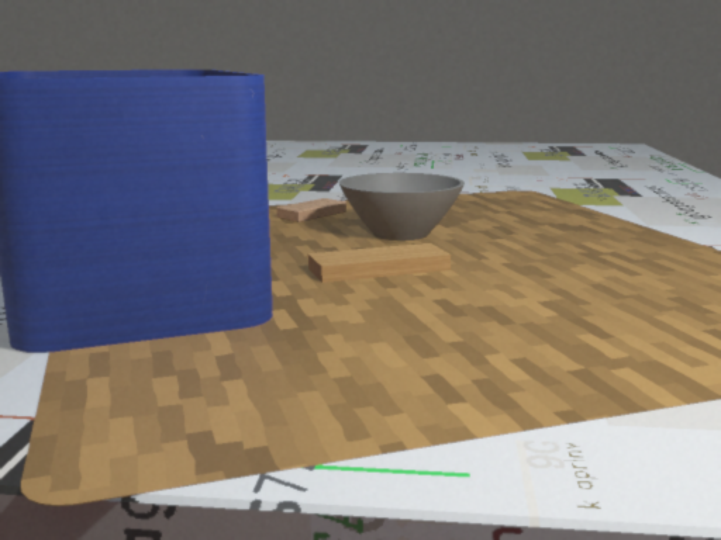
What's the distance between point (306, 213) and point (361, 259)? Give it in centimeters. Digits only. 16.5
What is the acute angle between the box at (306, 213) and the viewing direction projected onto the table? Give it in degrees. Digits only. 43
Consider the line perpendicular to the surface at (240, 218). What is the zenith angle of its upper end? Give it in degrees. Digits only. 90
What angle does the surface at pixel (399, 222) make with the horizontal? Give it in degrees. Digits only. 54
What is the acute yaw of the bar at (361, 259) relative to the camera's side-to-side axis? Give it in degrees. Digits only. 19
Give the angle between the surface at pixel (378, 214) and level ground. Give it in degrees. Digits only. 56
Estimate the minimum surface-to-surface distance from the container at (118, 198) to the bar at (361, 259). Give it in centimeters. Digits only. 4.1
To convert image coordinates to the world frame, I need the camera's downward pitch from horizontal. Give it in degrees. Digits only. 16
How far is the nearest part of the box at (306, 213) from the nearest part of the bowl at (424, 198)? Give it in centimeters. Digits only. 5.1
